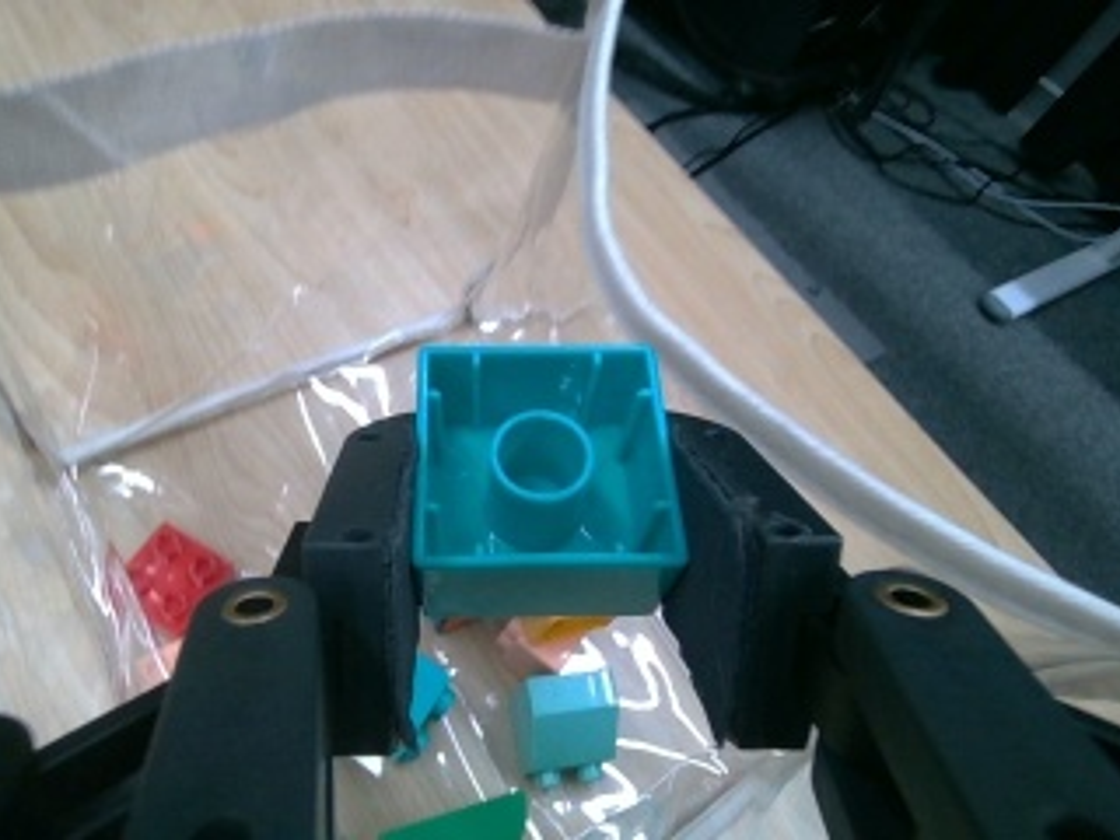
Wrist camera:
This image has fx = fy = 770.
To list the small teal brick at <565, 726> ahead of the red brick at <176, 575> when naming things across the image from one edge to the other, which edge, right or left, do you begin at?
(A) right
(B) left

A

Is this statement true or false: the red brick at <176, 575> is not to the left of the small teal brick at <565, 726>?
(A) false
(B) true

A

